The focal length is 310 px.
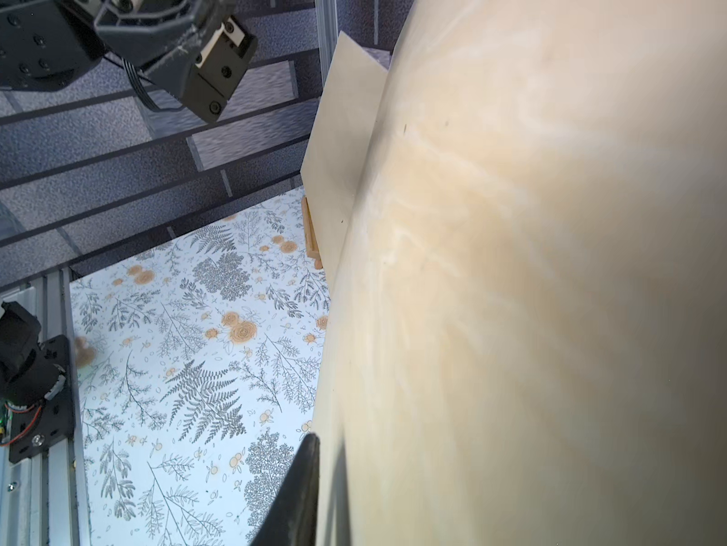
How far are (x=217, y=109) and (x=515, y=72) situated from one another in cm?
19.8

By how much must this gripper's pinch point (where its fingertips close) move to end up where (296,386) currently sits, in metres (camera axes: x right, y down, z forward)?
(-0.096, 0.108, 0.357)

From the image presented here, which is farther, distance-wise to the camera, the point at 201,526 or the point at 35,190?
the point at 35,190

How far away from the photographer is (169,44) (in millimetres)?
148

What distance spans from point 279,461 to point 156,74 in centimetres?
39.4

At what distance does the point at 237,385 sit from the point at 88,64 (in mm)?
389

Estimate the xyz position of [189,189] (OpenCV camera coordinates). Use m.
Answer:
(-0.434, -0.192, 0.728)

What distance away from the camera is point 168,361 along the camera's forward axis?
1.576 feet

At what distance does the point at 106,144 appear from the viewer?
0.58 metres

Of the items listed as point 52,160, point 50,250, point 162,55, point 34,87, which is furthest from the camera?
point 50,250

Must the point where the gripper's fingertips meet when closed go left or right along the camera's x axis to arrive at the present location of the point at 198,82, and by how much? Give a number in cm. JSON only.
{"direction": "left", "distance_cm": 9.8}

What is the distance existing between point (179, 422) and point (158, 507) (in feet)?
0.31

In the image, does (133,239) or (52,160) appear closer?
(52,160)

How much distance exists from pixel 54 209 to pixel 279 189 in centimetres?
50.9

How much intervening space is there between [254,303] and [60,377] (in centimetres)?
30.9

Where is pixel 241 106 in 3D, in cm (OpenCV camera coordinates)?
(-29.6, -37.3, 71.6)

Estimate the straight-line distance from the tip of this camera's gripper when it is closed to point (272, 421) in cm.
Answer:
37.2

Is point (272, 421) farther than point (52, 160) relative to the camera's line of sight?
No

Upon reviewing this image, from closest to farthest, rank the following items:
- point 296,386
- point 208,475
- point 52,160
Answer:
point 208,475
point 296,386
point 52,160

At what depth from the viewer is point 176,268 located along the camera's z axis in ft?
2.08

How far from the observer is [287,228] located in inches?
28.57

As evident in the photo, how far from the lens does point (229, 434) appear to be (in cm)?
40.3

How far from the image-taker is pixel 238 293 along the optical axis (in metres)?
0.58

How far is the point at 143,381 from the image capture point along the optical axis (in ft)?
1.49

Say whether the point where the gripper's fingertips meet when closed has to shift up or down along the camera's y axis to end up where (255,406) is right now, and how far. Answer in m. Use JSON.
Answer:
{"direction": "down", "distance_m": 0.129}

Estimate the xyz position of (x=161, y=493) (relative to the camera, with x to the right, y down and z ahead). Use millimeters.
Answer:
(-250, 253, 355)

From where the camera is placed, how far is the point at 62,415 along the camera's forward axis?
1.342 ft
